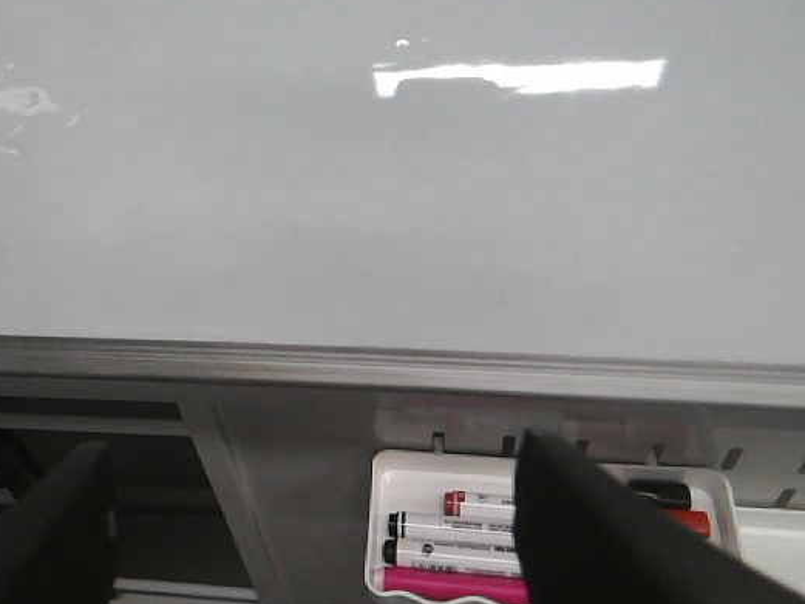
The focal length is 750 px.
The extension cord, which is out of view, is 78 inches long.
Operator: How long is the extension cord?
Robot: 78 inches
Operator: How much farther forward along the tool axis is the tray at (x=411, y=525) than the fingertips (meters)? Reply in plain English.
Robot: Approx. 0.260 m.
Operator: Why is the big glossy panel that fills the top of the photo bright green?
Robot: The big glossy panel isn't bright green; it is white or pale grey.
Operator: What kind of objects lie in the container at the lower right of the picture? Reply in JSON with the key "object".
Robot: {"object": "markers"}
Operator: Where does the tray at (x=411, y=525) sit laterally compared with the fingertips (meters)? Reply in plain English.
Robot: About 0.058 m to the right, I think.
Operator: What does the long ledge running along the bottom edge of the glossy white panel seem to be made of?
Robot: Metal, possibly aluminum
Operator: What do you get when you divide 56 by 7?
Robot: Dividing 56 by 7 gives 8.
